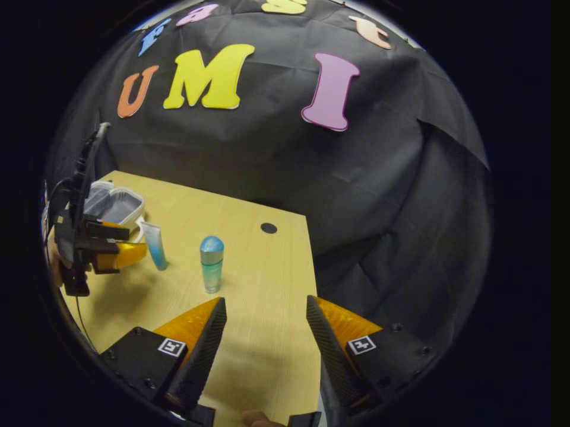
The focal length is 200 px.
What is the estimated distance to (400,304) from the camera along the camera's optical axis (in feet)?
2.254

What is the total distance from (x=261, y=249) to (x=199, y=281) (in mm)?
217

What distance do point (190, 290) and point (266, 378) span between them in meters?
0.272

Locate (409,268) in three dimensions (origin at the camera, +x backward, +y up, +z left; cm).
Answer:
(-70.0, -25.6, -56.3)

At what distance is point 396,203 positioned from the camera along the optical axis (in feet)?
2.557

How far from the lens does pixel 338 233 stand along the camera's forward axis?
87.6cm

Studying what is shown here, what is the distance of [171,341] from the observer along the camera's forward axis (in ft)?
0.195

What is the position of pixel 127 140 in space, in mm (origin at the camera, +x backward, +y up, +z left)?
(-575, 384, 652)

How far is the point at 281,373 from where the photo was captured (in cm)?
24.5

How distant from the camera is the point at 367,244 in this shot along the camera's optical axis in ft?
2.986

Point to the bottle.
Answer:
[211,264]

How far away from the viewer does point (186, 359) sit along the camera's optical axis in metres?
0.054

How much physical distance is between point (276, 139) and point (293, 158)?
0.319ft

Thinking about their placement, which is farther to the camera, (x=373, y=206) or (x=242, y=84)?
(x=373, y=206)

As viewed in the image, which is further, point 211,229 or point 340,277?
point 340,277

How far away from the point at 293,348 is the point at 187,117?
864 mm

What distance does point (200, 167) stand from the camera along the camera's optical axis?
69.9cm

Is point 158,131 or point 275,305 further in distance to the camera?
point 158,131
